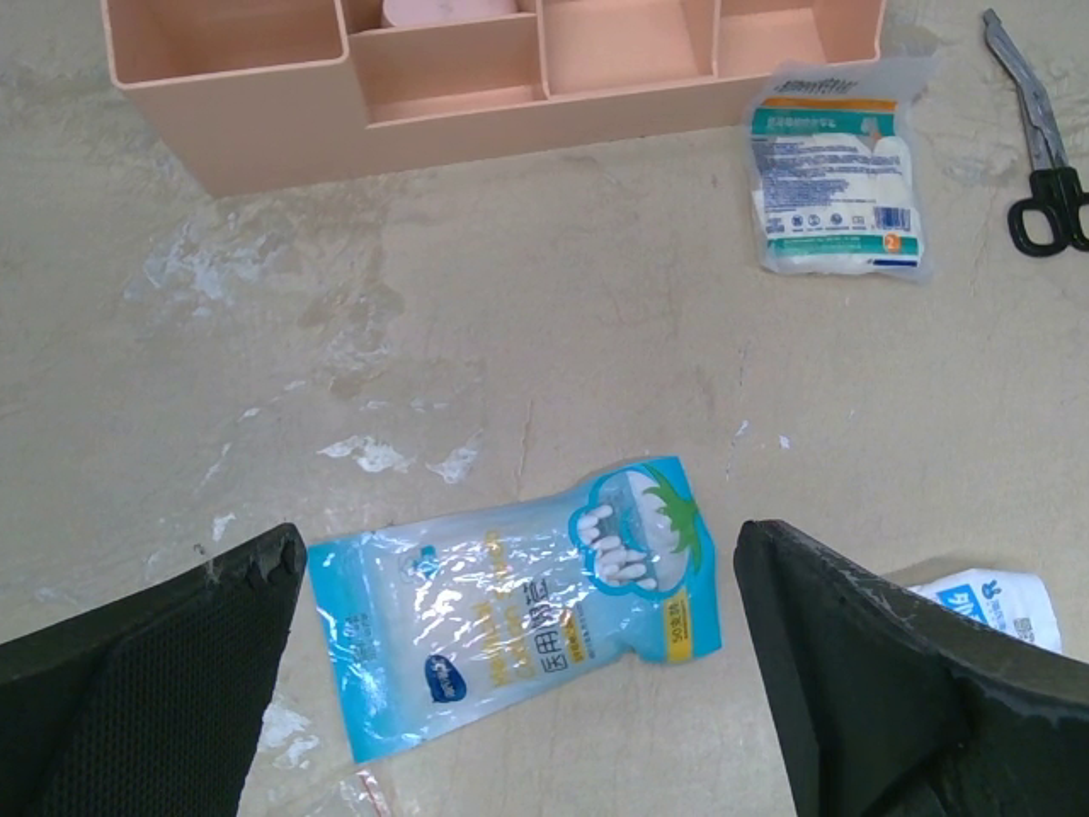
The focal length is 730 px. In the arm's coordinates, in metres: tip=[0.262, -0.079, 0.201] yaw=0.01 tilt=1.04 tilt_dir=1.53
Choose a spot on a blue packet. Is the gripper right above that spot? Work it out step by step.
Blue packet: at (484, 603)
Spot straight below the gripper: (513, 553)
Error right in the image ~ -0.012 m
Error up in the image ~ -0.022 m
Image right, in the arm's axes = (cos(yaw), sin(yaw)) = (cos(0.01), sin(0.01)) = (1.000, 0.010)
Image up, in the arm's axes = (-sin(yaw), cos(yaw)) = (-0.010, 1.000)
Move = error right * image right + error up * image up = -0.012 * (1.000, 0.010) + (-0.022) * (-0.010, 1.000) = (-0.012, -0.022) m
Target = tip + move = (0.262, -0.079) + (-0.012, -0.022) = (0.250, -0.101) m
Distance to move = sqrt((-0.012)**2 + (-0.022)**2) = 0.025 m
Lined up (within 0.02 m)? 0.025 >= 0.02, so no
